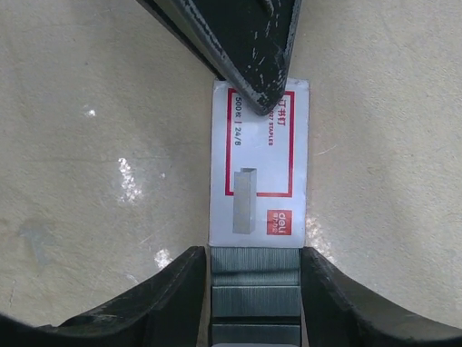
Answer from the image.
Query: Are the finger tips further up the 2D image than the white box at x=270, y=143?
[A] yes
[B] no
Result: B
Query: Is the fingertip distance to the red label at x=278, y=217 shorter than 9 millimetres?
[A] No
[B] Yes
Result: A
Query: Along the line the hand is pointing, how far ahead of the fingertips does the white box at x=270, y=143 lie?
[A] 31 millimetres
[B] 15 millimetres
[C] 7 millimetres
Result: A
